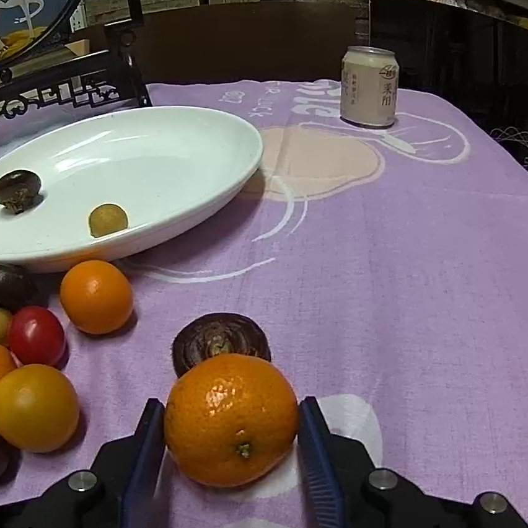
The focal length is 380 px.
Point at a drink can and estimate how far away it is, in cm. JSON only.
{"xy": [369, 82], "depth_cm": 33.2}
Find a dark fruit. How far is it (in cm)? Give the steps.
Pixel: (217, 333)
Opposite edges: (171, 349), (264, 333)
Apparent span = sqrt((264 - 171)^2 + (349 - 333)^2) = 94 px
Physical span ≈ 3.8 cm
Distance = focal length * physical span / apparent span = 380 * 3.8 / 94 = 15.4 cm
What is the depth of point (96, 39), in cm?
92.4
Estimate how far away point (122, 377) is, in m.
0.165
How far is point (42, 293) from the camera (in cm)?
20.8
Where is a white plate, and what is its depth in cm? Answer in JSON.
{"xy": [172, 165], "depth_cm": 30.0}
